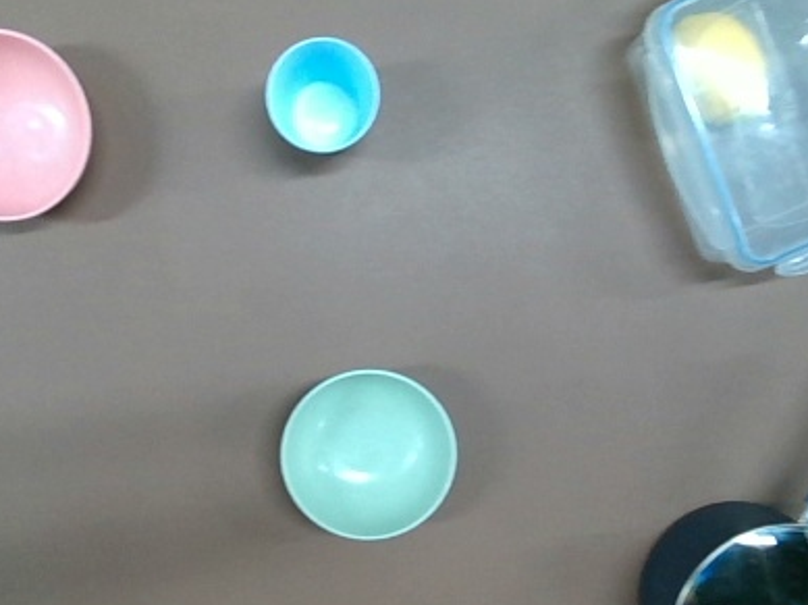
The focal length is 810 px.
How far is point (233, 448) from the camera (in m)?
0.674
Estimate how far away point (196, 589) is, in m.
0.693
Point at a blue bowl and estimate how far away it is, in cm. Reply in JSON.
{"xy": [320, 94], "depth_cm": 62.3}
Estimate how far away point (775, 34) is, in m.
0.593
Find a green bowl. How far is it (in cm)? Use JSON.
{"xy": [366, 441], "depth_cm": 66.9}
